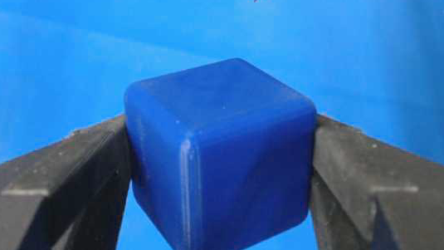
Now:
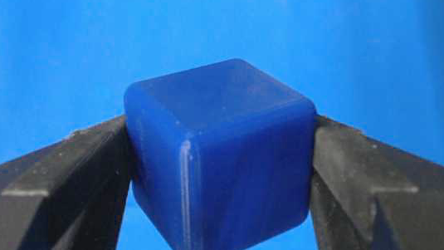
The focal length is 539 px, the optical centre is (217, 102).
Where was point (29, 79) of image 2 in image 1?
hidden
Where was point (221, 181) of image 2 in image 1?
moved
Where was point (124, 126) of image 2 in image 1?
on the gripper
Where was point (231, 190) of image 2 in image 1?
moved
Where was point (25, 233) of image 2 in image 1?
on the gripper
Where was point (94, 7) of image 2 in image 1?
hidden
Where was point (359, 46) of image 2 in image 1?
hidden
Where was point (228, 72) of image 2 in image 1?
moved
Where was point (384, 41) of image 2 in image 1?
hidden
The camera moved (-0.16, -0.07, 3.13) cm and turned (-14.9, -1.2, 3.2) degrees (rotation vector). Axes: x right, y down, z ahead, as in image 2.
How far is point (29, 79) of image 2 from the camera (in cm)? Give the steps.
Same point in image 1: hidden, so can't triangulate
Depth ≈ 39.0 cm
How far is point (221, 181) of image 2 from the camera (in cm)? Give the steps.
Same point in image 1: it moved, so can't triangulate
Depth ≈ 12.8 cm
